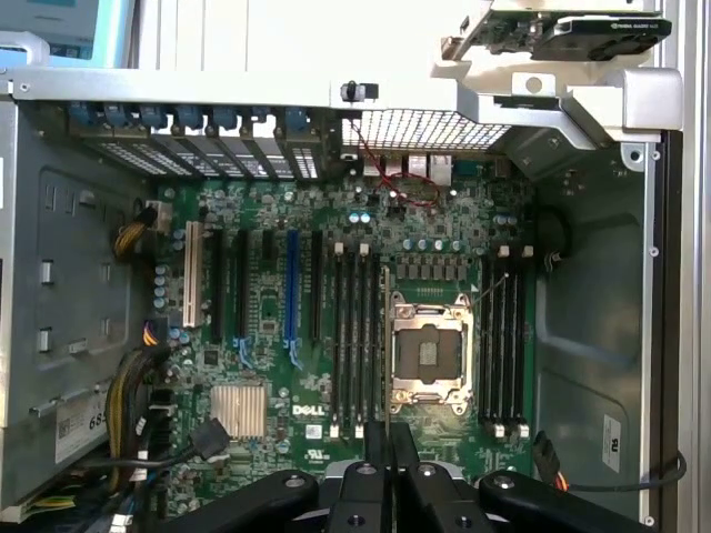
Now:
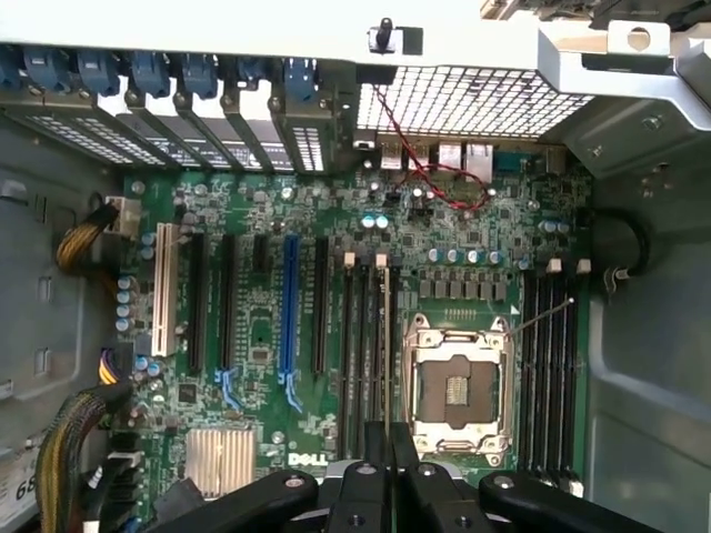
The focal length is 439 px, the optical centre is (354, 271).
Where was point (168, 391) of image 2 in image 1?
[195, 356]
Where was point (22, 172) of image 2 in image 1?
[92, 184]
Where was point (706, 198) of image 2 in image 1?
[601, 196]
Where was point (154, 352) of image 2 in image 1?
[185, 323]
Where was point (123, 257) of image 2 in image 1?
[158, 249]
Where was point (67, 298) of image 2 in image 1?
[119, 280]
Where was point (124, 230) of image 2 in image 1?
[160, 227]
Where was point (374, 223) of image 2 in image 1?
[359, 219]
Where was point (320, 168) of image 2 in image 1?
[315, 176]
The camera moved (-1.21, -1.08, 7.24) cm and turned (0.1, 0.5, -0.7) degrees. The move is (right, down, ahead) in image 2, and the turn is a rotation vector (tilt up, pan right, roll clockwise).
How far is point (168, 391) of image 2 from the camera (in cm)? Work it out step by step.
In image 1: (195, 356)
Lens distortion: small
Corrected for the turn = (195, 356) rotated by (-0.1, -0.5, 0.7) degrees = (190, 355)
Parallax in y = 355 − 391 = -36 px
Pixels from centre = 355 − 271 = 84 px
Depth = (focal length × move down − pixels from centre × move ahead) / parallax = (439 × (-1.08) − 84 × 7.24) / (-36) = (-474.12 − 608.16) / (-36) = -1082.28 / (-36) = 30.1 cm
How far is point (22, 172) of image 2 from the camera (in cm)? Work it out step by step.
In image 1: (92, 184)
Lens distortion: small
Corrected for the turn = (92, 184) rotated by (-0.1, -0.5, 0.7) degrees = (88, 181)
Parallax in x = 88 − 22 = 66 px
Pixels from centre = 88 − 354 = -266 px
Depth = (focal length × move right − pixels from centre × move ahead) / parallax = (439 × (-1.21) − (-266) × 7.24) / 66 = (-531.19 − (-1925.84)) / 66 = 1394.65 / 66 = 21.1 cm
